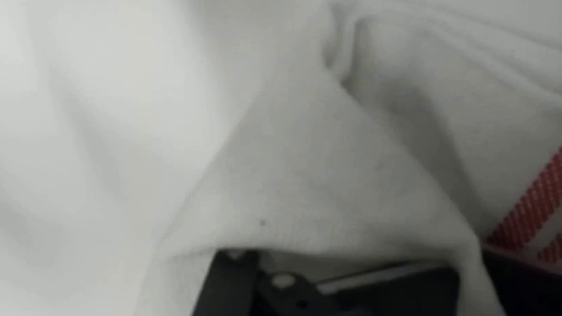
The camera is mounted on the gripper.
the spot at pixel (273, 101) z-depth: 0.139 m
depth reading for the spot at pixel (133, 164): 0.146 m
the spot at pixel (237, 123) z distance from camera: 0.142 m
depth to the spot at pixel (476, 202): 0.145 m
